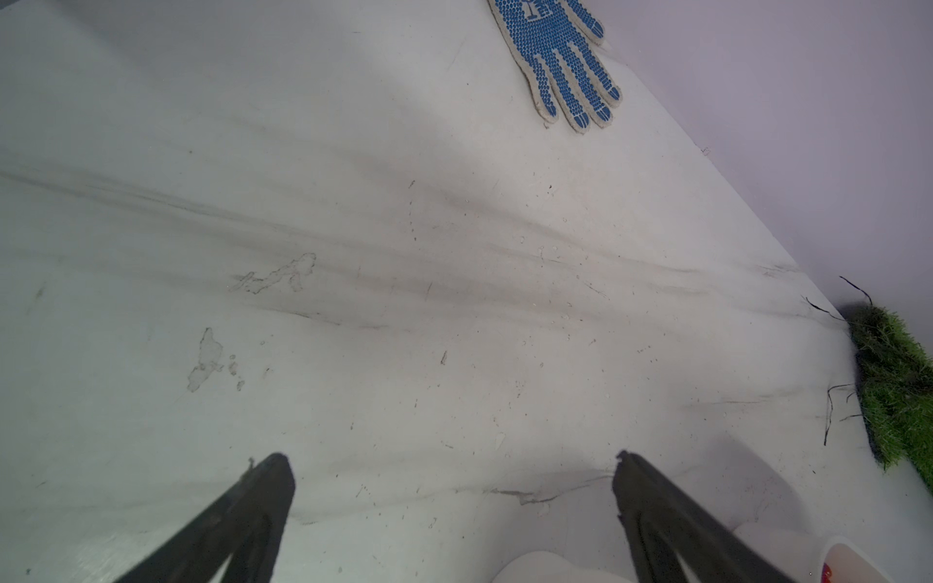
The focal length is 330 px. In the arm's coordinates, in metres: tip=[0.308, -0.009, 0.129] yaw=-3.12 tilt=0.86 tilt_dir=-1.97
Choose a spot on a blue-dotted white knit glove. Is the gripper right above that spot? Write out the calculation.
Blue-dotted white knit glove: at (552, 53)
Going straight down, the gripper lands at: (377, 432)
Offset right in the picture ~ 0.146 m
Offset up in the picture ~ 0.322 m
Picture right, in the arm's axes = (cos(yaw), sin(yaw)) = (cos(-3.12), sin(-3.12)) = (-1.000, -0.022)
Picture up, in the arm's axes = (-sin(yaw), cos(yaw)) = (0.022, -1.000)
Move = offset right * picture right + offset up * picture up = 0.146 * (-1.000, -0.022) + 0.322 * (0.022, -1.000) = (-0.139, -0.325) m
New position = tip + move = (0.308, -0.009) + (-0.139, -0.325) = (0.169, -0.334) m
Distance to move = sqrt((-0.139)**2 + (-0.325)**2) = 0.353 m
Lined up (within 0.02 m)? 0.353 >= 0.02, so no
